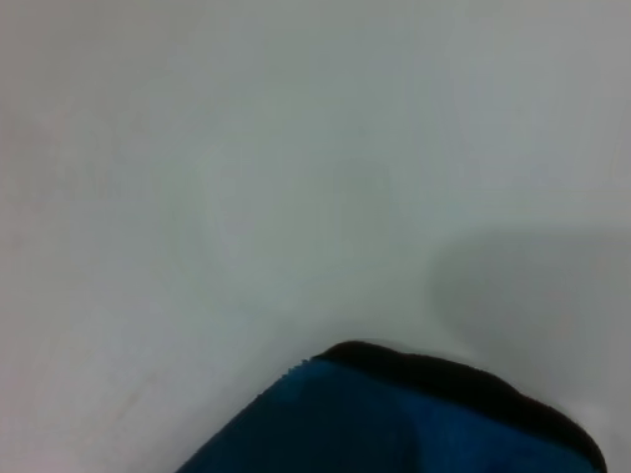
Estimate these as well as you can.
Question: Report the depth value at the spot at pixel <333, 220>. Answer in centimetres. Number only.
Answer: 22.2

Question: Looking at this photo, what's the depth of the spot at pixel <175, 246>? Answer in centimetres. Number only.
Answer: 21.5

Question: The spot at pixel <13, 85> to the spot at pixel <97, 160>, how far? Answer in centimetres. Number only.
Answer: 3.5

Question: Depth of the spot at pixel <36, 73> from the viewer? Answer in centimetres. Number only.
Answer: 22.7

Question: What's the distance from my viewpoint to the spot at pixel <97, 160>? Answer in centimetres. Number only.
Answer: 22.0

